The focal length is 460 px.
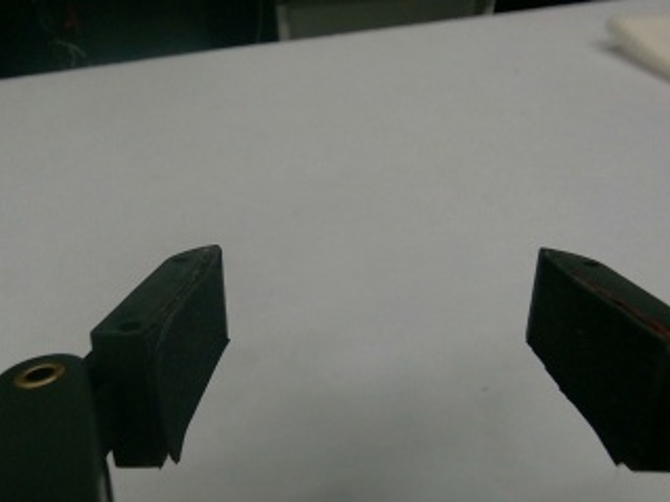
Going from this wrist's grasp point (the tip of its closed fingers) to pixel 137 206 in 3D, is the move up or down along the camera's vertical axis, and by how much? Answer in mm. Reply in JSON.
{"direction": "up", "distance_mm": 29}

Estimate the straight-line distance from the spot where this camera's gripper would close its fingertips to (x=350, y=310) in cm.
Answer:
5.8

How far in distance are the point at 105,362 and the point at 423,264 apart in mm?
142

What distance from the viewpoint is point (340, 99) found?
0.301 metres

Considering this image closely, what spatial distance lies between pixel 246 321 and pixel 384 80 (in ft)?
0.737

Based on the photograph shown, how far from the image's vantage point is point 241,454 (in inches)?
5.14

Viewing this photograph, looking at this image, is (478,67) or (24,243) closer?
(24,243)

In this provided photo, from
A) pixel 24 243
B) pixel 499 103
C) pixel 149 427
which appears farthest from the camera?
pixel 499 103

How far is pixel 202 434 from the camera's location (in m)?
0.135

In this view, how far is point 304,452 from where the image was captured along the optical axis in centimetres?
13.1

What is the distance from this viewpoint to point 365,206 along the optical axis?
0.217m

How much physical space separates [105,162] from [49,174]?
1.11 inches

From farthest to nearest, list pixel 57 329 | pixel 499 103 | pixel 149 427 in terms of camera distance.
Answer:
pixel 499 103 > pixel 57 329 > pixel 149 427

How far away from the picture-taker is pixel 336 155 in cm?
25.1

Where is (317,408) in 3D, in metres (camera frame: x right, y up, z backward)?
(-0.006, -0.049, -0.141)

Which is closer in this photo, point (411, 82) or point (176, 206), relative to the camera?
point (176, 206)

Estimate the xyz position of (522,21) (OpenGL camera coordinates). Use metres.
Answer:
(0.176, 0.215, -0.423)

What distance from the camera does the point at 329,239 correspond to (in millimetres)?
200

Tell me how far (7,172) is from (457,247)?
23.6 cm

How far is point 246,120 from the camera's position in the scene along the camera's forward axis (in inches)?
11.04

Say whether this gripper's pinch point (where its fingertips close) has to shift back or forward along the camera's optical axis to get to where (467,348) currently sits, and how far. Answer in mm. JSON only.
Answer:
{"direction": "forward", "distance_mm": 44}

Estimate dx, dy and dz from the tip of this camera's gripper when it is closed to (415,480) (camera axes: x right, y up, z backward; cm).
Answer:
(1.3, -5.6, -1.2)

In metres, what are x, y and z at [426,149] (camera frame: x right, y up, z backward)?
(0.051, 0.057, -0.254)

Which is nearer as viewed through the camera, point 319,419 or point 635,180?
point 319,419

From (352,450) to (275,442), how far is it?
2.3 centimetres

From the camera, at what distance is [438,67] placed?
338 mm

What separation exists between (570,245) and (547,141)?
9.2 centimetres
